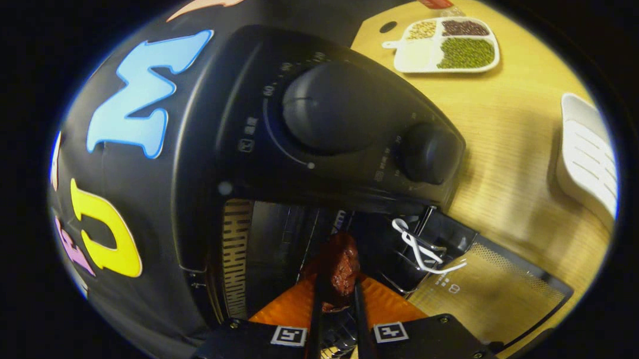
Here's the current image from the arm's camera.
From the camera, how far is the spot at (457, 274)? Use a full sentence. Relative to the camera, the spot at (457, 274) sits at a depth of 10cm.
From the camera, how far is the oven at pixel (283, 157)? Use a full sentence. Relative to the camera, the oven at pixel (283, 157) sits at a depth of 7cm.
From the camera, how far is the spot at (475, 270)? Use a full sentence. Relative to the camera, the spot at (475, 270) sits at a depth of 8cm.
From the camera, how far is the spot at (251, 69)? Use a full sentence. Relative to the camera, the spot at (251, 69) sits at a depth of 5cm.
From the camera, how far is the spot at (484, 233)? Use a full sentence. Relative to the camera, the spot at (484, 233) sits at a depth of 10cm.
